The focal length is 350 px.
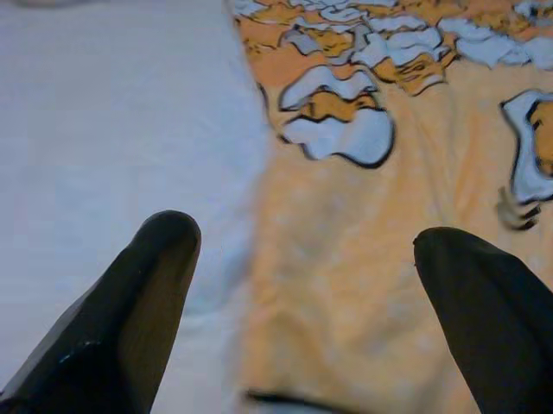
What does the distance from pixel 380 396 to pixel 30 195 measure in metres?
0.342

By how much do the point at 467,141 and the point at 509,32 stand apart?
424 millimetres

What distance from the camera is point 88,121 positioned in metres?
0.434

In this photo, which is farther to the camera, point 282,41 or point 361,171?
point 282,41

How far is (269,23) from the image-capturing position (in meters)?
0.681

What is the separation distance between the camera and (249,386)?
198 millimetres

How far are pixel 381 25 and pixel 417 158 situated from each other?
46.1cm

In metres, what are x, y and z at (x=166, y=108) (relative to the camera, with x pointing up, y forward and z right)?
(0.128, 0.454, -0.148)

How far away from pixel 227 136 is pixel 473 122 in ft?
0.870

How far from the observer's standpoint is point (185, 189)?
330 millimetres

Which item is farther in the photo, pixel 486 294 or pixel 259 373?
pixel 259 373

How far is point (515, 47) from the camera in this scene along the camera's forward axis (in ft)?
1.822

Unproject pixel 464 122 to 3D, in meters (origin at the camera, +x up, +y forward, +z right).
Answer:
(0.089, 0.367, 0.193)

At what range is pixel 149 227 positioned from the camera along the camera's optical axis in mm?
88

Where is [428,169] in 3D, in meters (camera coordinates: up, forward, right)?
(0.033, 0.309, 0.130)

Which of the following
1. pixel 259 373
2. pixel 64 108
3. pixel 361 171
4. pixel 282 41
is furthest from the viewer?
pixel 282 41

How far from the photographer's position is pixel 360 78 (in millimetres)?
466

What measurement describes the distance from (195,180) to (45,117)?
258mm

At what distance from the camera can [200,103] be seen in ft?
1.503

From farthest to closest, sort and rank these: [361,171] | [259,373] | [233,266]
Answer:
[361,171], [233,266], [259,373]

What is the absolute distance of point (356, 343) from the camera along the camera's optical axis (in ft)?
0.700

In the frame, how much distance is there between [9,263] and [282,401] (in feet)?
0.767

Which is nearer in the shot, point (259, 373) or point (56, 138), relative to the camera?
point (259, 373)
